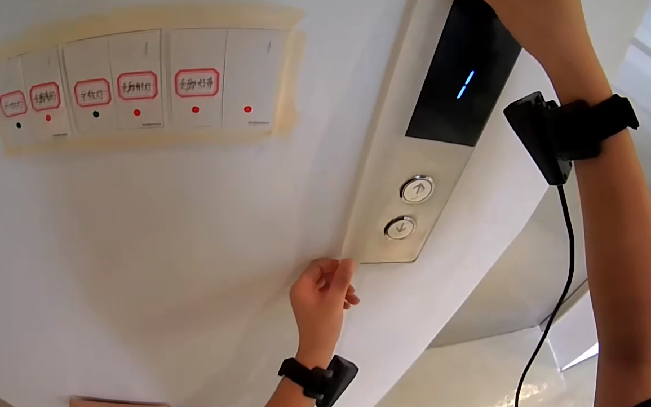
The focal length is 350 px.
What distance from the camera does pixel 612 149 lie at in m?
0.150

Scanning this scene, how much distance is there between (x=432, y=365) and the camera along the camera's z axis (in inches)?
59.65

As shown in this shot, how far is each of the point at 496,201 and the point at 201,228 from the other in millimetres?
330

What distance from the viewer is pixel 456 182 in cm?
33.9

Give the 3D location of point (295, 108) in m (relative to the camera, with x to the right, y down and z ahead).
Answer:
(-0.024, -0.075, 0.265)

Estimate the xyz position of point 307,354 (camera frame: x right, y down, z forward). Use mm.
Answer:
(-22, 163, 351)

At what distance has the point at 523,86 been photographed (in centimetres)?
23.3

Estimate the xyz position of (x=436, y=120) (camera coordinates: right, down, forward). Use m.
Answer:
(0.091, -0.071, 0.274)

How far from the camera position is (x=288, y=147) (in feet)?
0.947

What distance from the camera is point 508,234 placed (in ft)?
1.377

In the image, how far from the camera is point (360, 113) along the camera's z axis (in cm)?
28.1

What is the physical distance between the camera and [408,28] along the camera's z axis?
22.2cm

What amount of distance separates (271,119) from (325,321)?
21.7 cm

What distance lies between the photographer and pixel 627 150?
14.5 centimetres
